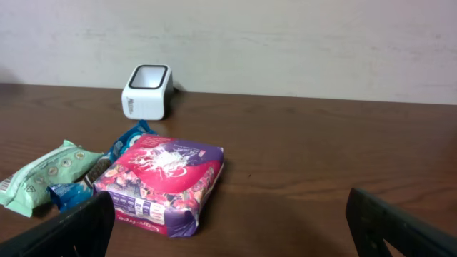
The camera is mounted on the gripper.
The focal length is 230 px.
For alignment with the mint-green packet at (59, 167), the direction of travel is left.
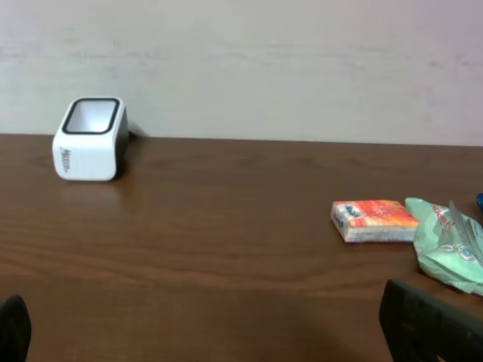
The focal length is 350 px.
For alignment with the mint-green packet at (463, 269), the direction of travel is right.
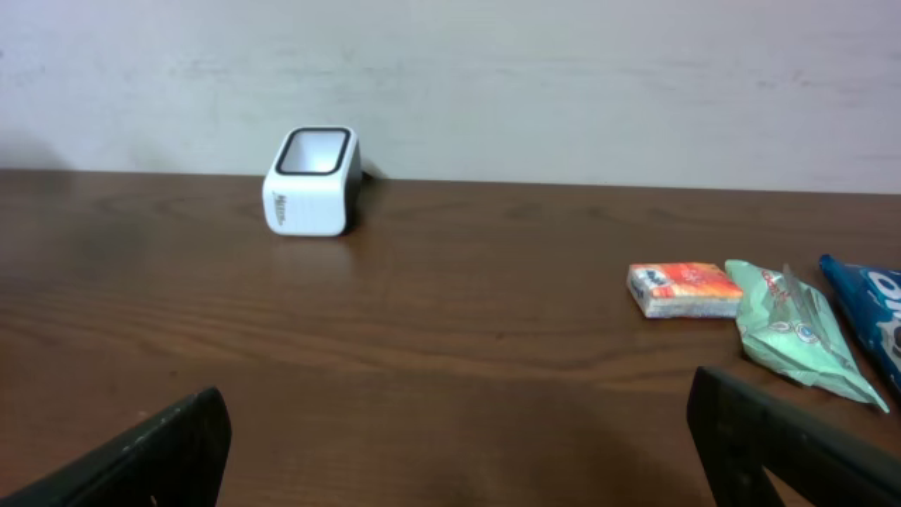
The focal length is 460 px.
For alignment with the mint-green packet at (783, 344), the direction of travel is right.
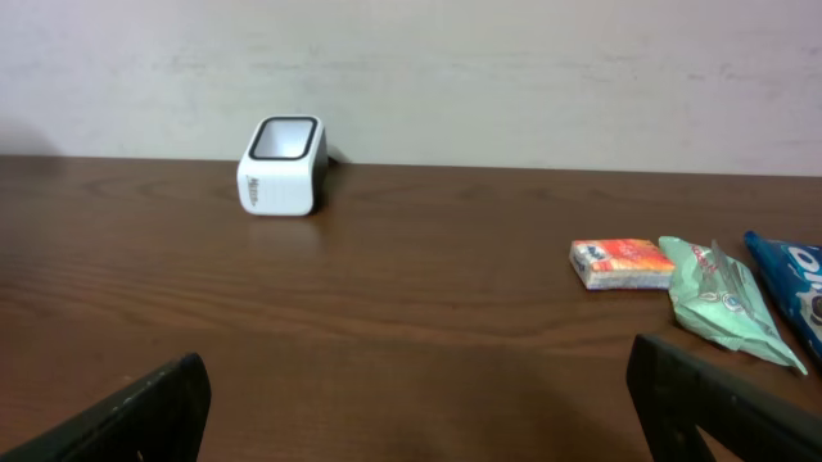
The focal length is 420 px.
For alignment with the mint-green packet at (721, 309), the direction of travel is right.
